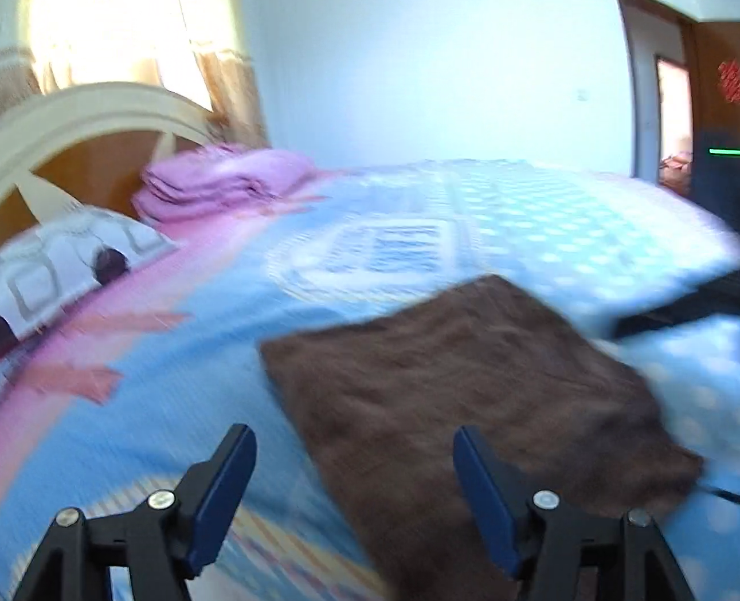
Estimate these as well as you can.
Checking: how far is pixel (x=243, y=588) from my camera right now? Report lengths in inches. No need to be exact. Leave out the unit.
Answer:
5
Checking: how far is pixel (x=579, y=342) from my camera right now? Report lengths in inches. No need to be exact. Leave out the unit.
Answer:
10
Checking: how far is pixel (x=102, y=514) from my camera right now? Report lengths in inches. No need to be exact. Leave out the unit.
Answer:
6
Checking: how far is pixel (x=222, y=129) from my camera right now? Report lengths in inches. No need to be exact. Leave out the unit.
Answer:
57
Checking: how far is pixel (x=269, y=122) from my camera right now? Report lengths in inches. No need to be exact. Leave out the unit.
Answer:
86
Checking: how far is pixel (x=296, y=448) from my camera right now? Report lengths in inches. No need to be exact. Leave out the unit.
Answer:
9
